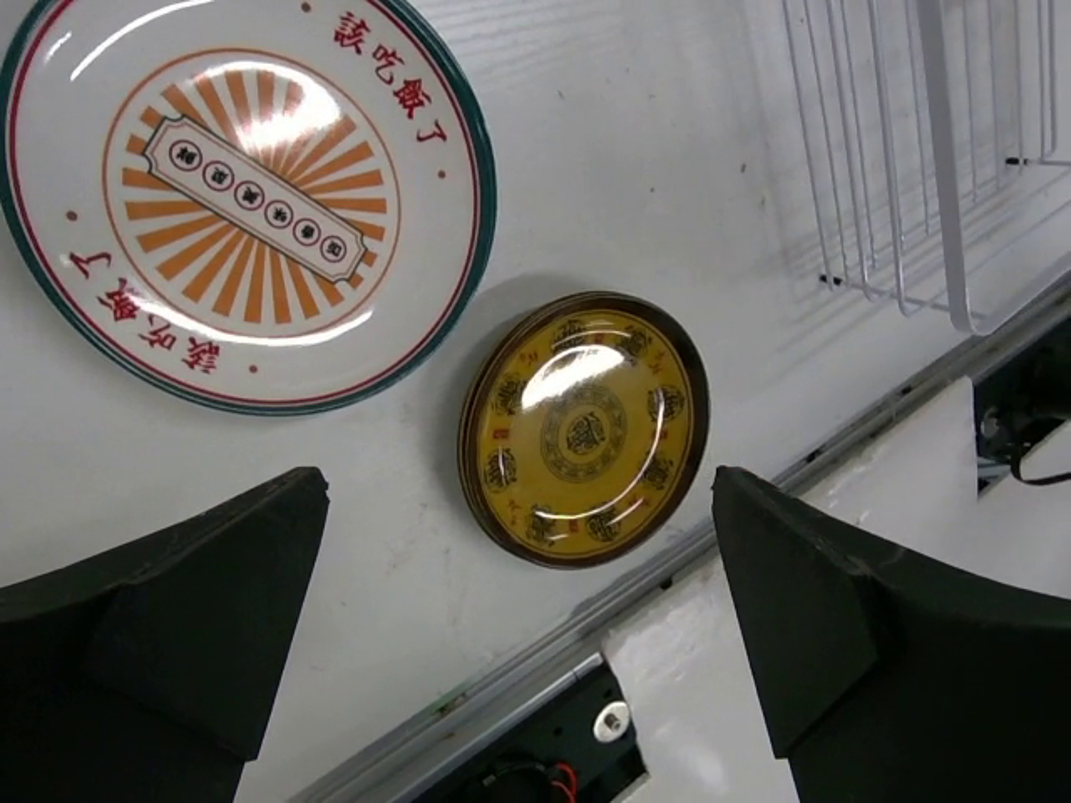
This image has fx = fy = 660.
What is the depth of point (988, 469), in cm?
60.8
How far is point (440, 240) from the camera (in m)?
0.30
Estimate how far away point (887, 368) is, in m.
0.51
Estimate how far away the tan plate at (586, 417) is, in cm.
35.0
